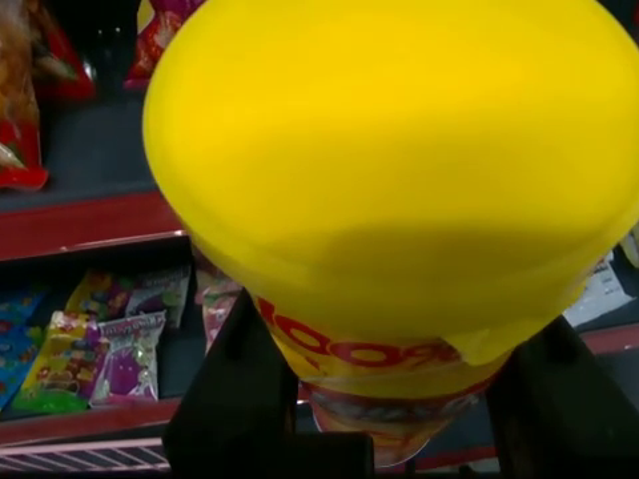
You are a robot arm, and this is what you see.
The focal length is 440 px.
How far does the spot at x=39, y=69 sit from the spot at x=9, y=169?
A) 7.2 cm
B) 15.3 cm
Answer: B
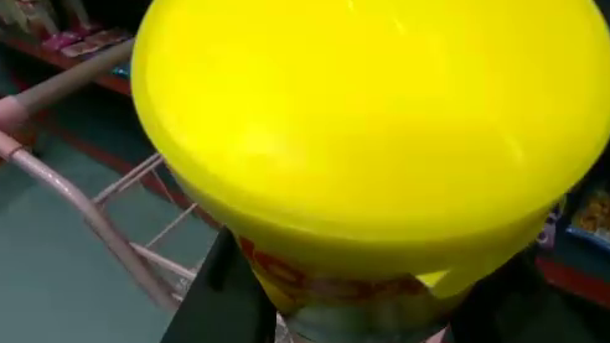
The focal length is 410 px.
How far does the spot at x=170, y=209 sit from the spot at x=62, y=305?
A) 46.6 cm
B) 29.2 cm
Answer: A
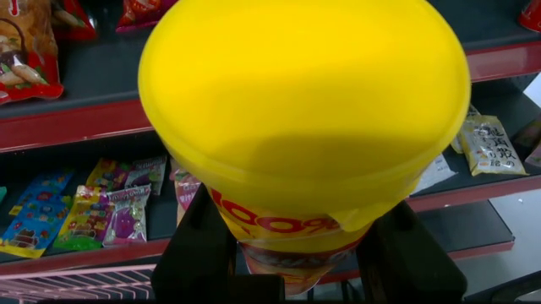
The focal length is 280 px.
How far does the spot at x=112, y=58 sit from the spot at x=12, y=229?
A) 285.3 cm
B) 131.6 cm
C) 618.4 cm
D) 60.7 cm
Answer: D
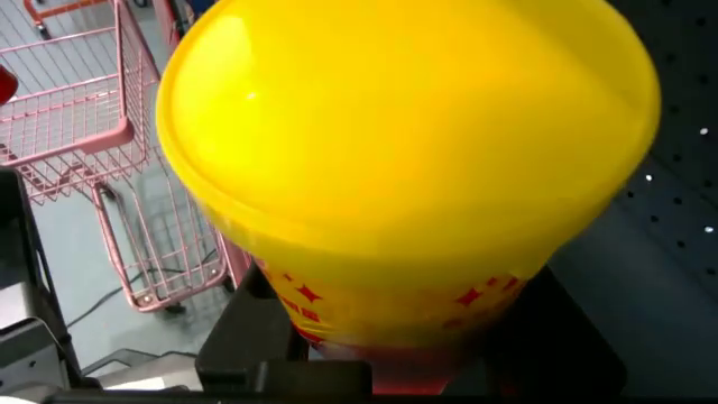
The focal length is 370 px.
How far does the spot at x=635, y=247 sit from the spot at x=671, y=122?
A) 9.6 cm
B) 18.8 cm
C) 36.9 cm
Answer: A
